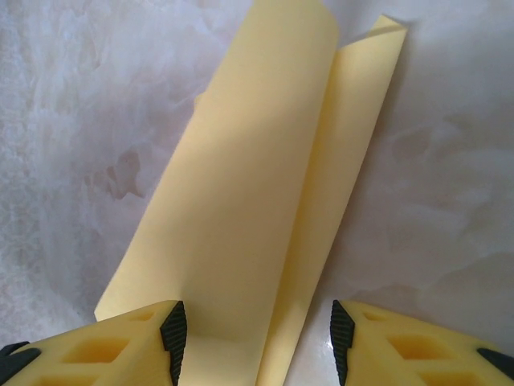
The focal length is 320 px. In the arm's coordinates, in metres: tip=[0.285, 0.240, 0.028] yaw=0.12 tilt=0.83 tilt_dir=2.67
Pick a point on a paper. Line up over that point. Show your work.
Paper: pixel (252, 146)
Spot straight below the gripper: (286, 303)
Offset right in the picture ≈ -0.007 m
Offset up in the picture ≈ 0.050 m
Picture right, in the arm's axes = (cos(yaw), sin(yaw)) = (cos(0.12), sin(0.12)) = (0.993, 0.120)
Picture up, in the arm's axes = (-sin(yaw), cos(yaw)) = (-0.120, 0.993)
Move = offset right · picture right + offset up · picture up = -0.007 · (0.993, 0.120) + 0.050 · (-0.120, 0.993) = (-0.013, 0.049) m
Target = tip + move = (0.285, 0.240) + (-0.013, 0.049) = (0.272, 0.289) m
Length of the move = √((-0.013)² + 0.049²) = 0.051 m
Already lined up (within 0.02 m)? 0.051 ≥ 0.02, so no
